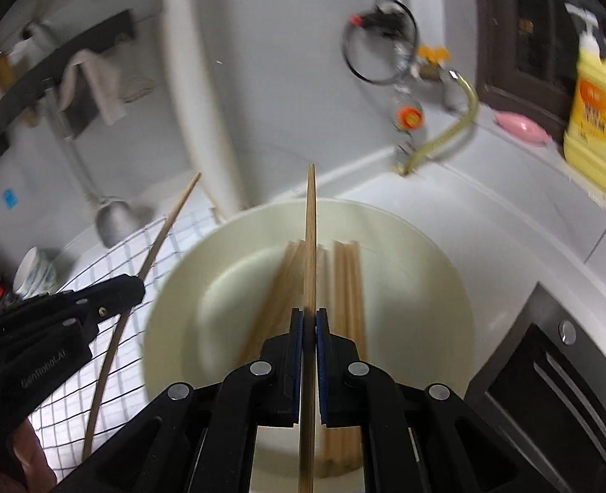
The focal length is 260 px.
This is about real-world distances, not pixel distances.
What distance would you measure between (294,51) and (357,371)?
0.329 m

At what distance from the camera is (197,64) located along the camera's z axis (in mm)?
195

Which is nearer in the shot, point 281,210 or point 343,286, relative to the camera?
point 343,286

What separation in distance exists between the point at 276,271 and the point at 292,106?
8.26 inches

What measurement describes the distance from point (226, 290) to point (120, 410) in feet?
0.715

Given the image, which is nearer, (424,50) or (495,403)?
(495,403)

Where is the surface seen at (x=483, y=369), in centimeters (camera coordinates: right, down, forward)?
(19.0, 12.7, 20.0)

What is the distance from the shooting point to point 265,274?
299 millimetres

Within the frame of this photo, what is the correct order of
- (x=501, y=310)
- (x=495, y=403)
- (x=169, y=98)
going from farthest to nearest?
(x=169, y=98) > (x=501, y=310) > (x=495, y=403)

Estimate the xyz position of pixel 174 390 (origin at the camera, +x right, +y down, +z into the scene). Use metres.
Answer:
(-0.039, 0.042, 0.062)

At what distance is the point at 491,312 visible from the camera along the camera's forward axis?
0.791 feet

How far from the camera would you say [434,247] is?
0.221 meters

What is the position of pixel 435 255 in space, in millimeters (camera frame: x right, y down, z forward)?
(125, 8, 221)

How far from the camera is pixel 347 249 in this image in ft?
0.989

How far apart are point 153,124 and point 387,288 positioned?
0.506 m

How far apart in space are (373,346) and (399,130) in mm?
325

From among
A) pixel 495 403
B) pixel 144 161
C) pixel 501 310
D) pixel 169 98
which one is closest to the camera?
pixel 495 403

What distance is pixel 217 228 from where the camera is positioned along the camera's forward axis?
0.282 meters

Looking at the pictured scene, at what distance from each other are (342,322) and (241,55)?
30.4 centimetres

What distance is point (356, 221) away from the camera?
0.289 m

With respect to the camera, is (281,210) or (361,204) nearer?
(361,204)

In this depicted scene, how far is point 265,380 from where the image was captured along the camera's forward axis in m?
0.071

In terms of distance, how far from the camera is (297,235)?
31.8 cm
